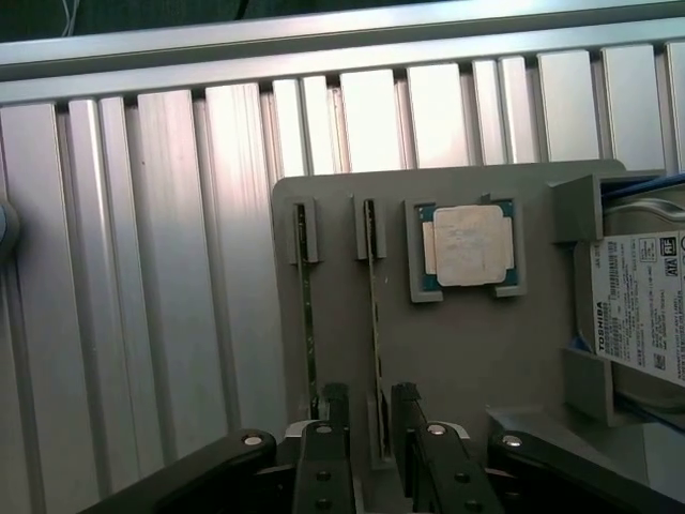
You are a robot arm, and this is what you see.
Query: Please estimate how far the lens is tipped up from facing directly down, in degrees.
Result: 2°
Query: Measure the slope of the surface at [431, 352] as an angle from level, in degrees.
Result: 1°
